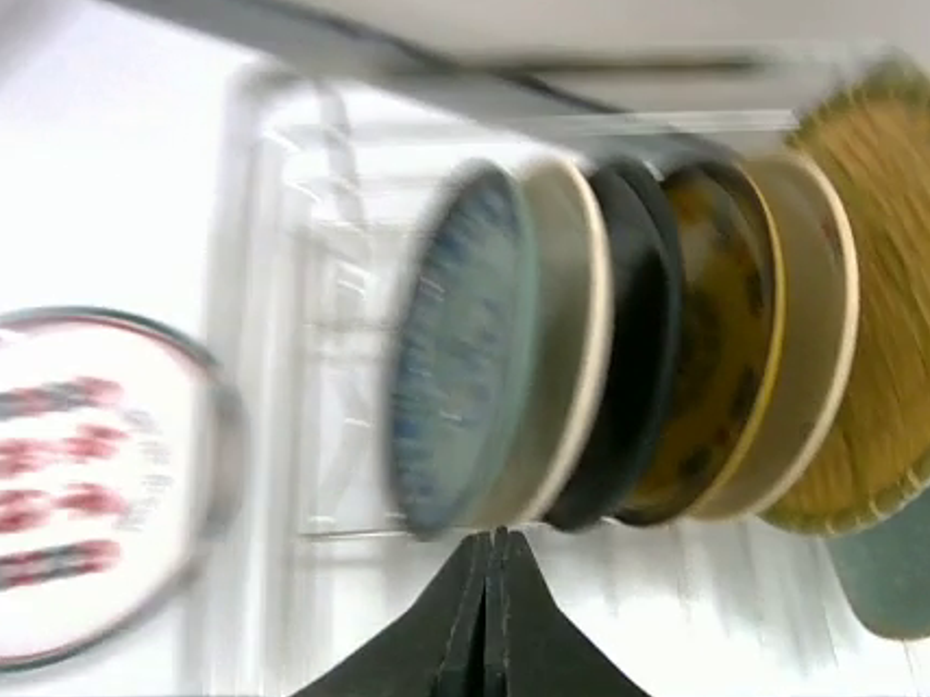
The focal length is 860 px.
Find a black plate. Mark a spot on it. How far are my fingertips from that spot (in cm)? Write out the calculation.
Where the fingertips would meet: at (494, 555), depth ≈ 14.9 cm
Black plate: at (632, 351), depth ≈ 27.8 cm
Forward = object depth - fingertip depth = 27.8 - 14.9 = 12.9 cm
Right of the fingertips ≈ 4.0 cm
Down from the fingertips ≈ -4.9 cm
Total distance = √(forward² + right² + down²) = √(12.9² + 4.0² + (-4.9)²) = 14.4 cm
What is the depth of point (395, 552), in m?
0.384
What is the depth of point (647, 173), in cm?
29.8
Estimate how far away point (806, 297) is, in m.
0.284
